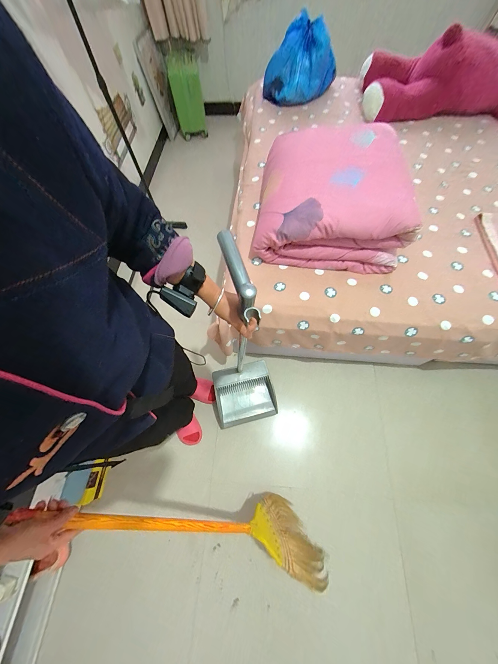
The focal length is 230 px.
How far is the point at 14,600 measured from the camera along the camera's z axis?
75.7 cm

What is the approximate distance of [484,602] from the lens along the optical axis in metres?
0.743

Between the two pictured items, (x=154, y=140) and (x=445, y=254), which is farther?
(x=154, y=140)

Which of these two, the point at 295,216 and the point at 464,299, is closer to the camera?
the point at 295,216

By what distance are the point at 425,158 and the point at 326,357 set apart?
3.542ft

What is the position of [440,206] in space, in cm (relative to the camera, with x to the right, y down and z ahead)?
(81.3, -53.1, 98.5)

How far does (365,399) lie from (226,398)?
0.681m

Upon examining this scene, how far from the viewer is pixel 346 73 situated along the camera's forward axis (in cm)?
140.7

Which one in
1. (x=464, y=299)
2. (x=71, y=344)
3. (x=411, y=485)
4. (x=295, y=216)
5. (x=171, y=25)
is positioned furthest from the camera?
(x=171, y=25)

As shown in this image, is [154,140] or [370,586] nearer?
[370,586]

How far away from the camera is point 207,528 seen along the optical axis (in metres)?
0.591

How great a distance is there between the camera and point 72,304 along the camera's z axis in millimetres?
186

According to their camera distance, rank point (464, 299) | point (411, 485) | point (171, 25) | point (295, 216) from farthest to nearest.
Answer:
1. point (171, 25)
2. point (411, 485)
3. point (464, 299)
4. point (295, 216)

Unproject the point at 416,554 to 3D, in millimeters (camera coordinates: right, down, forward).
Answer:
(615, 816, 851)

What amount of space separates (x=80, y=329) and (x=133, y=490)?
1071mm

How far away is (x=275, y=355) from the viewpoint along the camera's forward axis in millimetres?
1222

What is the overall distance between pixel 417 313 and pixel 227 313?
28.11 inches

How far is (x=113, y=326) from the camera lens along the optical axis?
0.227 meters

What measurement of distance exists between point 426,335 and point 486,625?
89.8cm

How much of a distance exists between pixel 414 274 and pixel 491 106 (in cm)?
131.2

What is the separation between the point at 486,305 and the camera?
0.805 meters

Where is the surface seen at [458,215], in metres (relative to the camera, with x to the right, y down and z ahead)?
(0.870, -0.484, 0.964)

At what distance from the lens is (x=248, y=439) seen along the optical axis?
1.124m
